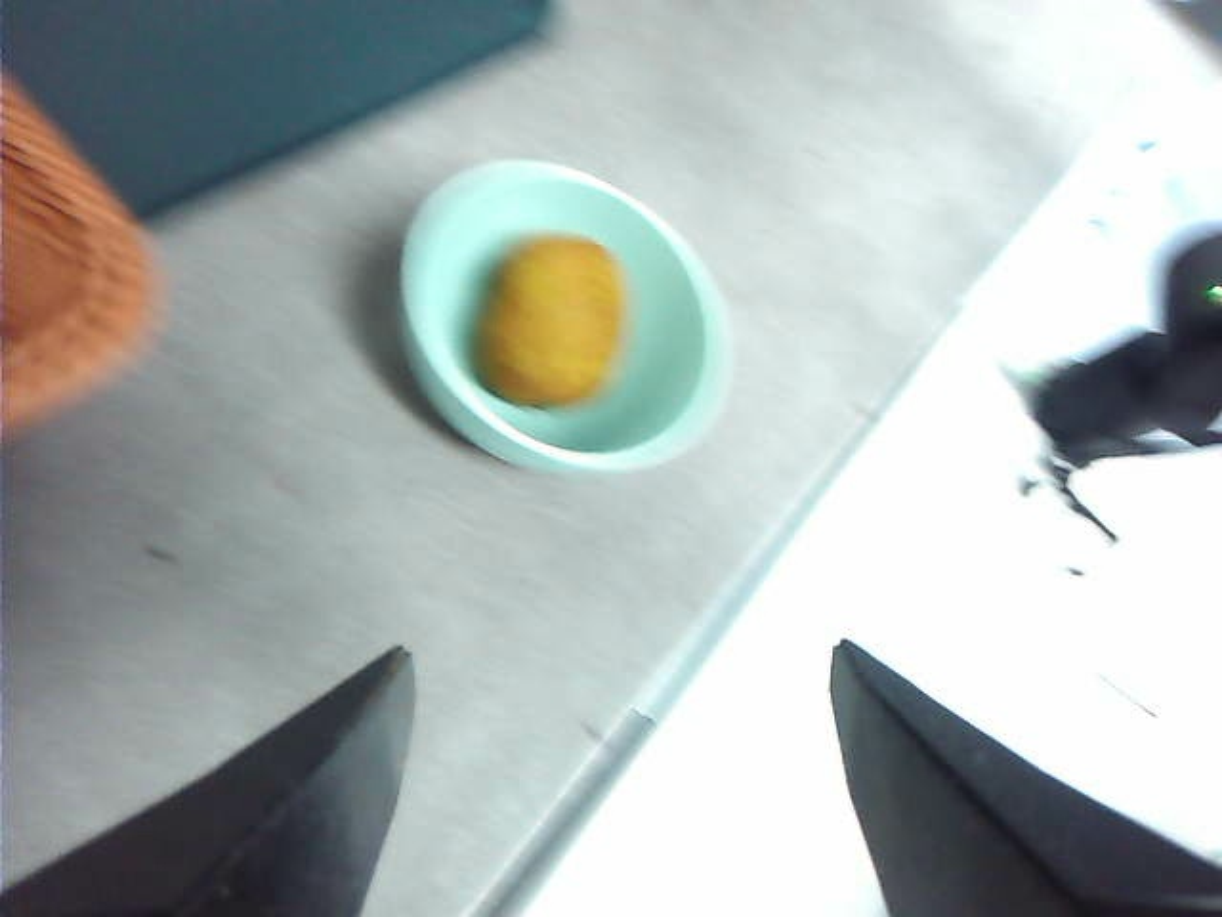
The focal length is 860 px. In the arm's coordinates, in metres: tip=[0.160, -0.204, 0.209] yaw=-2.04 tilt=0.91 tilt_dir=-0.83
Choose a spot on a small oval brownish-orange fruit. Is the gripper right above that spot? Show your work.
Small oval brownish-orange fruit: at (554, 319)
Going straight down, the gripper lands at: (385, 800)
Offset right in the image ≈ 0.031 m
Offset up in the image ≈ 0.160 m
Image right, in the arm's axes = (cos(yaw), sin(yaw)) = (cos(-2.04), sin(-2.04)) = (-0.452, -0.892)
Image up, in the arm's axes = (-sin(yaw), cos(yaw)) = (0.892, -0.452)
Move = offset right * image right + offset up * image up = 0.031 * (-0.452, -0.892) + 0.160 * (0.892, -0.452) = (0.129, -0.100) m
Goal = tip + move = (0.160, -0.204) + (0.129, -0.100) = (0.289, -0.304) m
Distance to move = sqrt(0.129^2 + (-0.100)^2) = 0.163 m
Lined up (within 0.02 m)? 0.163 >= 0.02, so no
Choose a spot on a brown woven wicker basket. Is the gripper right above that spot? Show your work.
Brown woven wicker basket: at (79, 272)
Going straight down, the gripper lands at: (385, 800)
Offset right in the image ≈ -0.109 m
Offset up in the image ≈ 0.123 m
Image right, in the arm's axes = (cos(yaw), sin(yaw)) = (cos(-2.04), sin(-2.04)) = (-0.452, -0.892)
Image up, in the arm's axes = (-sin(yaw), cos(yaw)) = (0.892, -0.452)
Move = offset right * image right + offset up * image up = -0.109 * (-0.452, -0.892) + 0.123 * (0.892, -0.452) = (0.159, 0.042) m
Goal = tip + move = (0.160, -0.204) + (0.159, 0.042) = (0.319, -0.162) m
Distance to move = sqrt(0.159^2 + 0.042^2) = 0.164 m
Lined up (within 0.02 m)? 0.164 >= 0.02, so no
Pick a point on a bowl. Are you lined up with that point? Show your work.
Bowl: at (663, 392)
Going straight down, the gripper lands at: (385, 800)
Offset right in the image ≈ 0.081 m
Offset up in the image ≈ 0.149 m
Image right, in the arm's axes = (cos(yaw), sin(yaw)) = (cos(-2.04), sin(-2.04)) = (-0.452, -0.892)
Image up, in the arm's axes = (-sin(yaw), cos(yaw)) = (0.892, -0.452)
Move = offset right * image right + offset up * image up = 0.081 * (-0.452, -0.892) + 0.149 * (0.892, -0.452) = (0.096, -0.140) m
Goal = tip + move = (0.160, -0.204) + (0.096, -0.140) = (0.256, -0.344) m
Distance to move = sqrt(0.096^2 + (-0.140)^2) = 0.170 m
Lined up (within 0.02 m)? 0.170 >= 0.02, so no
